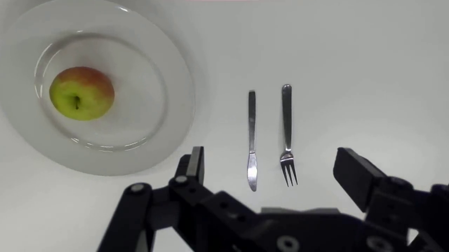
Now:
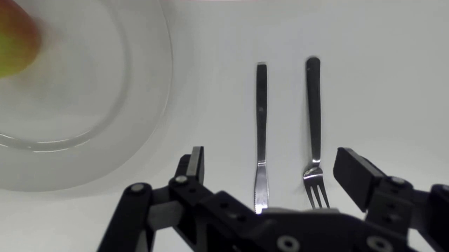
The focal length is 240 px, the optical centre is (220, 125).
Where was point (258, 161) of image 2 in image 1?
[249, 152]
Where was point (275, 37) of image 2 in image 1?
[260, 75]
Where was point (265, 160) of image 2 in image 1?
[254, 151]
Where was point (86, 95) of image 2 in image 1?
[140, 117]
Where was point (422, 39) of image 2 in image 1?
[362, 70]
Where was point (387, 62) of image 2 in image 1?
[337, 86]
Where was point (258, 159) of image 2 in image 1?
[250, 151]
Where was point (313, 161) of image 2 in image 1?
[286, 149]
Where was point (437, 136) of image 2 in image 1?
[372, 131]
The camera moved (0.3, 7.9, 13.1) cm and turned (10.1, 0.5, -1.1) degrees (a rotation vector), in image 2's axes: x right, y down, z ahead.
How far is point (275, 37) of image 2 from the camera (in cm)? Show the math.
In image 1: (260, 75)
Lens distortion: small
Corrected for the turn = (260, 75) rotated by (-10.1, -0.5, 1.1) degrees = (258, 119)
Shift in y = 119 - 37 = 82 px
Pixels from centre = 119 - 125 = -6 px
Depth = (focal length * move down - pixels from centre * move ahead) / shift = (240 * 7.9 - (-6) * 13.1) / 82 = (1896 - (-78.6)) / 82 = 1974.6 / 82 = 24.1 cm
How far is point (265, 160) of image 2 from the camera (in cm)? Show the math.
In image 1: (254, 151)
Lens distortion: small
Corrected for the turn = (254, 151) rotated by (-10.1, -0.5, 1.1) degrees = (252, 196)
Shift in y = 196 - 160 = 36 px
Pixels from centre = 196 - 125 = 71 px
Depth = (focal length * move down - pixels from centre * move ahead) / shift = (240 * 7.9 - 71 * 13.1) / 36 = (1896 - 930.1) / 36 = 965.9 / 36 = 26.8 cm
